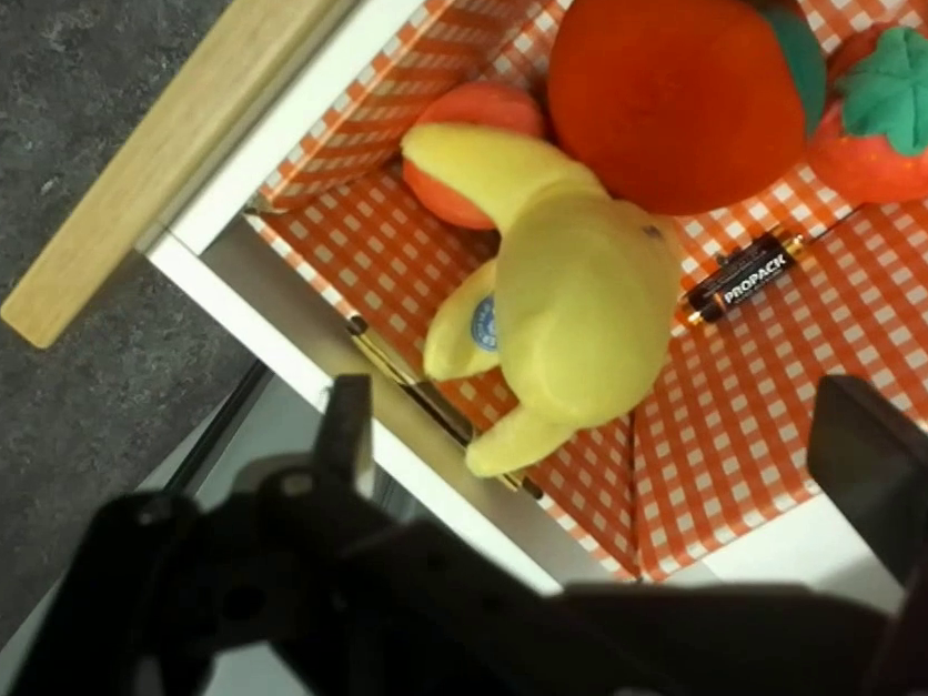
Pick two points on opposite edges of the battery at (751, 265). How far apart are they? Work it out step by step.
Physical span ≈ 5.0 cm
Edges: (687, 313), (796, 233)
Span in the image = √((796 - 687)² + (313 - 233)²) = 135 px
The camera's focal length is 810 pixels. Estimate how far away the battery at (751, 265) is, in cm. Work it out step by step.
Depth = focal length · physical span / span in the image = 810 · 5.0 / 135 = 30.0 cm
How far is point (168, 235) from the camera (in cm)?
25.6
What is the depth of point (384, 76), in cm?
22.2
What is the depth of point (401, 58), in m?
0.220
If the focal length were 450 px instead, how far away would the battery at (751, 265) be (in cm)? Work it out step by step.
Depth = focal length · physical span / span in the image = 450 · 5.0 / 135 = 16.7 cm
